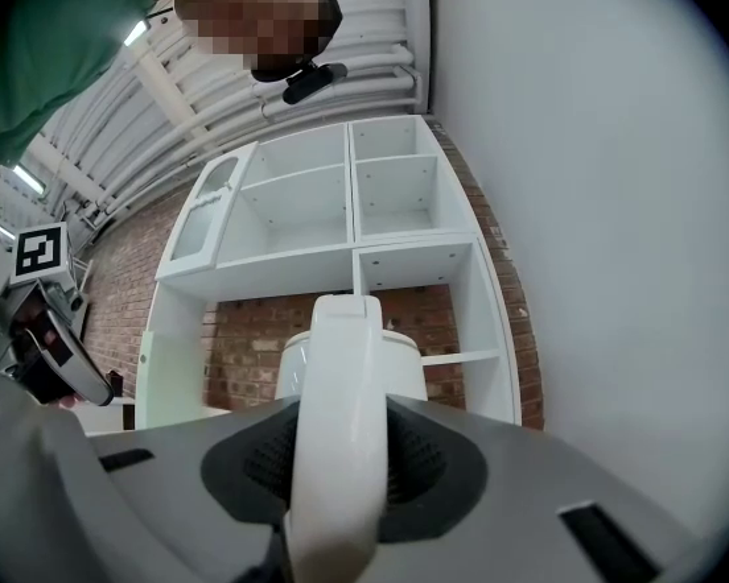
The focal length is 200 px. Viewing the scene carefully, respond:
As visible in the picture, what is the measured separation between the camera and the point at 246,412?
6.7cm

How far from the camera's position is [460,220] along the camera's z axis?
0.486 m

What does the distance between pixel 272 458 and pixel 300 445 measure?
0.047 feet

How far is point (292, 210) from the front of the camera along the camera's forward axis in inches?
28.81

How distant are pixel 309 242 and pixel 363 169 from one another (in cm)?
34.5

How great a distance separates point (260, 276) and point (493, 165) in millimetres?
1052

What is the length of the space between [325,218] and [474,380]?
76.6 centimetres

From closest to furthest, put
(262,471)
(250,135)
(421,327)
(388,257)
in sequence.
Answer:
1. (262,471)
2. (388,257)
3. (421,327)
4. (250,135)

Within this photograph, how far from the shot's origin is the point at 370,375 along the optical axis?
9.1 cm

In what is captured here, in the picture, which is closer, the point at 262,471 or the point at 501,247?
the point at 262,471

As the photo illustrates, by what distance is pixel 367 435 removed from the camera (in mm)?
73

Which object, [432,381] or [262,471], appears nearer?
[262,471]

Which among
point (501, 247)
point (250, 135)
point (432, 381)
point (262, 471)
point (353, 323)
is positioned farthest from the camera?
point (250, 135)

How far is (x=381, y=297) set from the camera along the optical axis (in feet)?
2.400

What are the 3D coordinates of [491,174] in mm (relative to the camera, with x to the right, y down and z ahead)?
(591, -535, 774)

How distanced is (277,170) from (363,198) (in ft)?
1.668

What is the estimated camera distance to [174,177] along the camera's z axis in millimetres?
1236

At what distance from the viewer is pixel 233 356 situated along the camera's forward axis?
0.695m

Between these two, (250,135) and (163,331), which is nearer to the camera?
(163,331)

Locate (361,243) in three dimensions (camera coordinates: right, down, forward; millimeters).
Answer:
(-7, -111, 452)

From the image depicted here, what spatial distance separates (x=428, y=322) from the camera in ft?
2.234

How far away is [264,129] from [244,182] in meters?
0.942

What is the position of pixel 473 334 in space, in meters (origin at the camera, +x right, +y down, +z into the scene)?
(0.267, 0.102, 0.455)
